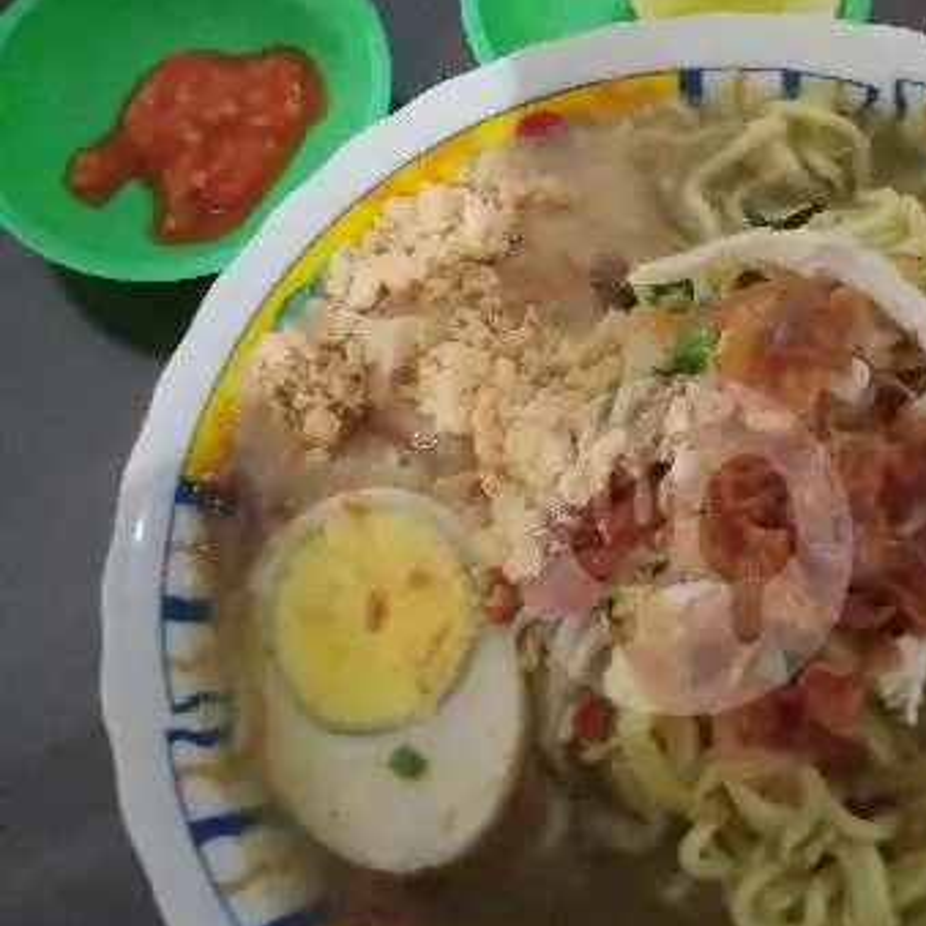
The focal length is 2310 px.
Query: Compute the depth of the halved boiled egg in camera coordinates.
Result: 0.324 metres
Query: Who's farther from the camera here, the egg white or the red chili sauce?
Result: the red chili sauce
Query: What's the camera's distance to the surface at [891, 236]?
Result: 0.357 metres
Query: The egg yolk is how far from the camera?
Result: 0.326 metres
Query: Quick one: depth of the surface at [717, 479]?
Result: 0.323 metres
